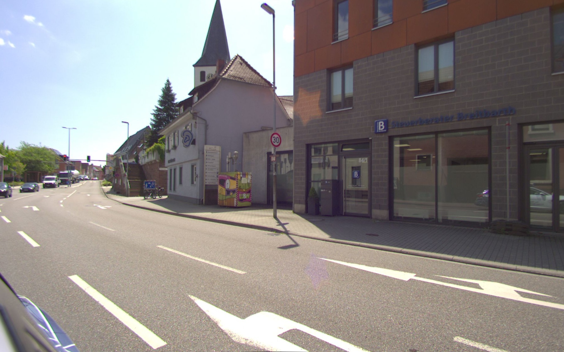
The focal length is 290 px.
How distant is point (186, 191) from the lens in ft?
66.2

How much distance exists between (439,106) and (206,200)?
42.3 ft

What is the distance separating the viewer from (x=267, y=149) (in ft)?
57.6

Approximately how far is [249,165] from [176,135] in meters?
8.05

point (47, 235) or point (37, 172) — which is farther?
point (37, 172)

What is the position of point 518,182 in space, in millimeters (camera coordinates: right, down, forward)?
(6633, 188, 8075)

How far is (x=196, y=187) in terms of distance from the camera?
59.7 ft

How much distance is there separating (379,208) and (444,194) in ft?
6.97

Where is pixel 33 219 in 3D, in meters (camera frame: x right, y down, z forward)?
(-9.46, 1.67, 11.36)

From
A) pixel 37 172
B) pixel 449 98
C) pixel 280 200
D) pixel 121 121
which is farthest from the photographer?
pixel 37 172

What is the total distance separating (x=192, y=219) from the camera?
12075mm

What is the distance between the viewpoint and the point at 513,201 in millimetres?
7961

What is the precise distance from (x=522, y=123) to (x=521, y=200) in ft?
6.83

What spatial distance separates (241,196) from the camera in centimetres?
1569

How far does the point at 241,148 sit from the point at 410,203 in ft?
38.1

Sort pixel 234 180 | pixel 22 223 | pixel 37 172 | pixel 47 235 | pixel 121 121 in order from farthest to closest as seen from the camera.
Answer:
pixel 37 172
pixel 121 121
pixel 234 180
pixel 22 223
pixel 47 235

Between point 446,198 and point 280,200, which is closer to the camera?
point 446,198

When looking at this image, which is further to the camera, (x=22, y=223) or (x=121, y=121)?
(x=121, y=121)

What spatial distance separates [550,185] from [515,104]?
233 centimetres

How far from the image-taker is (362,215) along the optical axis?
443 inches

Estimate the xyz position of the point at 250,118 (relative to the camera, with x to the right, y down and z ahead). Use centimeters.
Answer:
(-183, -362, 1949)

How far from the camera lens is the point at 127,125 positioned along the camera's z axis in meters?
33.1

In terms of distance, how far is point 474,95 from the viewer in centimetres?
875
